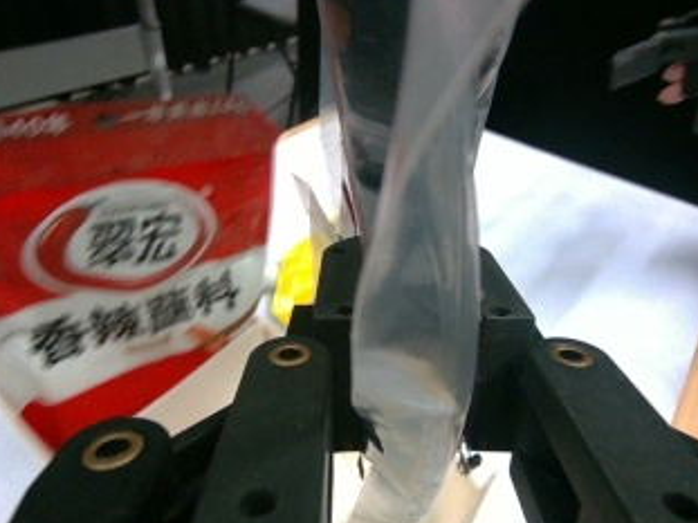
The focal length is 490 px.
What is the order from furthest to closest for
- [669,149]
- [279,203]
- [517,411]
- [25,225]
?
[669,149] > [279,203] > [25,225] > [517,411]

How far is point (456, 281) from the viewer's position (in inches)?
2.57

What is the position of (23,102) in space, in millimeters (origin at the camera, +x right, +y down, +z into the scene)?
(-1024, -502, 1542)

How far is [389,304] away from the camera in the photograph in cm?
6.8

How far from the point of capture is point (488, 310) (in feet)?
0.26

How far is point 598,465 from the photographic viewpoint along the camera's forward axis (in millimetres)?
52

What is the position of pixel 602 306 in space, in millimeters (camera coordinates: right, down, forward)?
(228, 40, 431)

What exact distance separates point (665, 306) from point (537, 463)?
447 mm

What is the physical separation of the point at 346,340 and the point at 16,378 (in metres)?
0.24

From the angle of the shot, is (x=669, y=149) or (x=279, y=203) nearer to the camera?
(x=279, y=203)

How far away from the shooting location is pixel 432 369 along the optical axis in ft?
0.23

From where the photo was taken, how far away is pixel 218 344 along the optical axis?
30.8cm

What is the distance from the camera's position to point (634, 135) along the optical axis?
100.3cm

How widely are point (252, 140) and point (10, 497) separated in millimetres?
252

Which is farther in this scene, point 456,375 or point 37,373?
point 37,373

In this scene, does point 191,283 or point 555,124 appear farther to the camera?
point 555,124

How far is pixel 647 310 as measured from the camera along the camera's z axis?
430mm

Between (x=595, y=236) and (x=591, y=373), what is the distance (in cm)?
49.5

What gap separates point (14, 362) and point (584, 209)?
54.0cm

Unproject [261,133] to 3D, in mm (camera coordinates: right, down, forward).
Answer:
(-45, -66, 253)

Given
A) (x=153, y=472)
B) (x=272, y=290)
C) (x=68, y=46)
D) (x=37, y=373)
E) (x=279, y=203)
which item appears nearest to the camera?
(x=153, y=472)

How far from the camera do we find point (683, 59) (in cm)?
35.5
